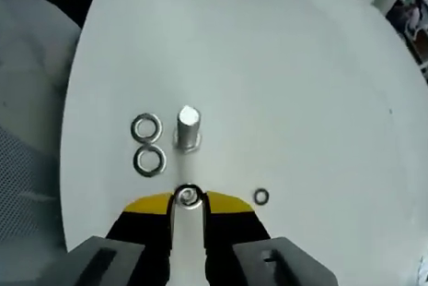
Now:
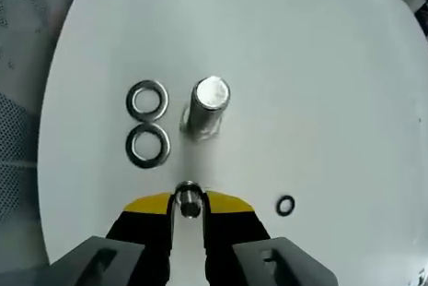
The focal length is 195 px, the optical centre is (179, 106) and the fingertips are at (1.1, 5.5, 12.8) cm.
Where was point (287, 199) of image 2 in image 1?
[262, 191]
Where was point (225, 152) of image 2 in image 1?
[208, 158]
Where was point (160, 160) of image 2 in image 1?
[160, 170]
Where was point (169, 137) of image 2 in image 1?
[165, 152]
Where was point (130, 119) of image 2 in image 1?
[135, 143]
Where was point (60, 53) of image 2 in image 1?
[70, 98]
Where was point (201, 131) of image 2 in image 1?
[187, 145]
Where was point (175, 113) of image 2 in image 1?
[168, 135]
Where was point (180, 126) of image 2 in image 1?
[173, 144]
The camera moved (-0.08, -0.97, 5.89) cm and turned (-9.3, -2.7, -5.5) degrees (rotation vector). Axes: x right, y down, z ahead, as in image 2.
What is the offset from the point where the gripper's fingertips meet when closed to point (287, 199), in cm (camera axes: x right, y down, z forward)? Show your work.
Match in image 1: (262, 191)
Lens distortion: too large to triangulate
Estimated depth ≈ 13.6 cm
Right of the camera ≈ 9.3 cm
Down from the camera ≈ 8.0 cm
From the fingertips = (right, down, depth) − fingertips = (9.3, 8.0, 13.6) − (1.1, 5.5, 12.8) = (8.2, 2.5, 0.8) cm
Between the fingers? no
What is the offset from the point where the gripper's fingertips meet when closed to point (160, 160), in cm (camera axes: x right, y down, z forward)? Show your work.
Match in image 1: (160, 170)
Lens distortion: small
With the camera's turn undone = (160, 170) rotated by (9.3, 2.7, 5.5) degrees = (165, 135)
Parallax in y = 135 − 160 = -25 px
Pixels from centre = 135 − 106 = 29 px
Depth = (focal length × move down − pixels from centre × move ahead) ÷ parallax = (195 × (-0.97) − 29 × 5.89) ÷ (-25) = (-189.15 − 170.81) ÷ (-25) = -359.96 ÷ (-25) = 14.4 cm
Right of the camera = (x − centre x) × depth ÷ focal length = (160 − 179) × 14.4 ÷ 195 = -1.4 cm
Down from the camera = (y − centre y) × depth ÷ focal length = (160 − 106) × 14.4 ÷ 195 = 4.0 cm
From the fingertips = (right, down, depth) − fingertips = (-1.4, 4.0, 14.4) − (1.1, 5.5, 12.8) = (-2.5, -1.5, 1.6) cm
Between the fingers? no
